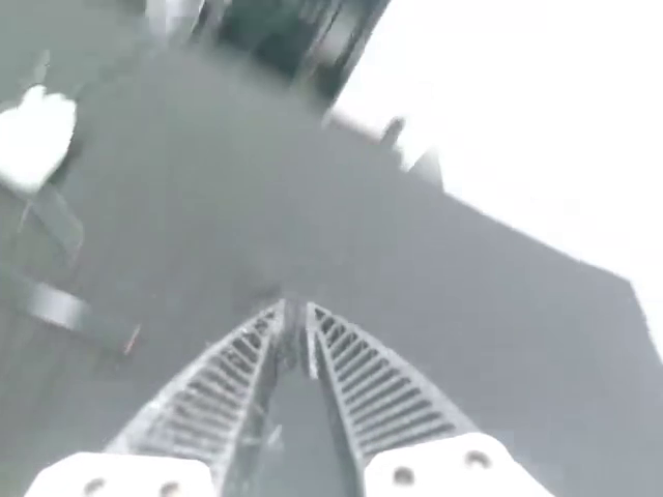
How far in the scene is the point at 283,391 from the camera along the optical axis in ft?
0.922

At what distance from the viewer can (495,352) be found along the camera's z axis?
1.288 ft

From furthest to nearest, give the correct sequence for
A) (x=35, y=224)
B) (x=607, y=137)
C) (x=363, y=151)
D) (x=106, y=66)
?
(x=607, y=137) > (x=363, y=151) > (x=106, y=66) > (x=35, y=224)

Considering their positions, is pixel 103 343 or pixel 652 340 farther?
pixel 652 340

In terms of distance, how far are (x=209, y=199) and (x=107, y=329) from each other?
0.410 feet

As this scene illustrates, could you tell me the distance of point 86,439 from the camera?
0.720 ft

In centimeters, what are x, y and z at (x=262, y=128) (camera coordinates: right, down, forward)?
(-5.8, -10.3, 42.9)

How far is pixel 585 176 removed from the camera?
1.191 m

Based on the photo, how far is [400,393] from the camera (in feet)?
0.308

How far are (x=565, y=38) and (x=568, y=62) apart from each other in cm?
5.4

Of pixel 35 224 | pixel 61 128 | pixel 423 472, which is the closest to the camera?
pixel 423 472

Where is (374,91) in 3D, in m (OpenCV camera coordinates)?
(0.132, -0.409, 1.285)

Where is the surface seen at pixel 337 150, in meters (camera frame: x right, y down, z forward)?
(0.011, -0.090, 0.466)

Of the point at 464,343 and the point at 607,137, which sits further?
the point at 607,137

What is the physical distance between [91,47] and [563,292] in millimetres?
508

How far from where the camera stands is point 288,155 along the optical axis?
42.2 centimetres

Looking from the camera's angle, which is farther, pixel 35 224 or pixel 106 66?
pixel 106 66

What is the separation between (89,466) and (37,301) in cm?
20.8

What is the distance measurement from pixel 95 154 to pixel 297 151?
0.568 feet

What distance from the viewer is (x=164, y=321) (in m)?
0.273

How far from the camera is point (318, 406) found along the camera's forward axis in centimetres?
28.6

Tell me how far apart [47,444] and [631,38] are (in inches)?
48.11

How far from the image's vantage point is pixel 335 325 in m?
0.116
